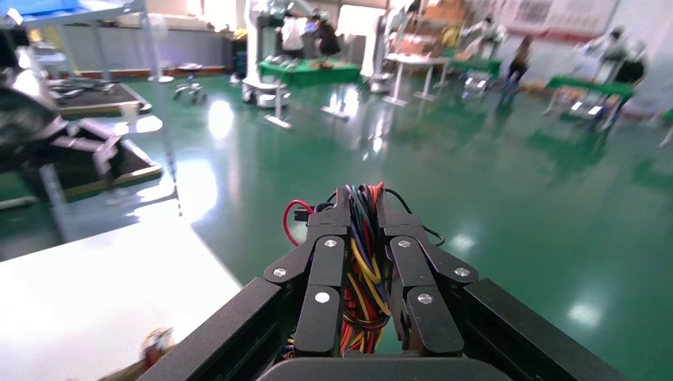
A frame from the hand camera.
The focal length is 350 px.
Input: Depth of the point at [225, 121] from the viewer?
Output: 348 centimeters
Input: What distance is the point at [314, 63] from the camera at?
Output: 352 centimeters
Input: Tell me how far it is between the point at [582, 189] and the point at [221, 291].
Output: 314 centimeters
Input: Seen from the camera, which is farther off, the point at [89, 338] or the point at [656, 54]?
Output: The point at [656, 54]
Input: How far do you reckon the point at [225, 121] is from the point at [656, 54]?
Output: 558 centimeters
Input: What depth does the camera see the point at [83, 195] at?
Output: 164 centimeters
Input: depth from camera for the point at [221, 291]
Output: 83 centimeters
